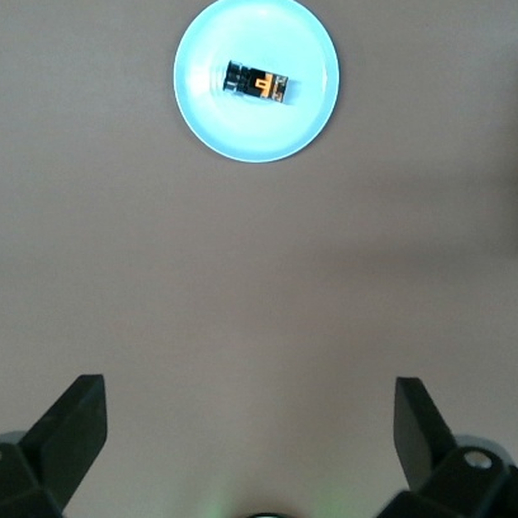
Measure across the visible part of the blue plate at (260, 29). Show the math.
Physical span ≈ 18.4 cm
Edge pixels: (174, 76), (338, 76)
Span in pixels = 338 - 174 = 164 px
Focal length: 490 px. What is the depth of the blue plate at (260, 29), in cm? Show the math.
Depth = focal length * physical span / span in pixels = 490 * 18.4 / 164 = 55.0 cm
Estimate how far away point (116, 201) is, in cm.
59.8
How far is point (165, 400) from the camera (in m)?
0.649
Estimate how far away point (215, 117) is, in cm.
57.2
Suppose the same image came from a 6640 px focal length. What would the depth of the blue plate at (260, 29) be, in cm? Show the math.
Depth = focal length * physical span / span in pixels = 6640 * 18.4 / 164 = 745.0 cm
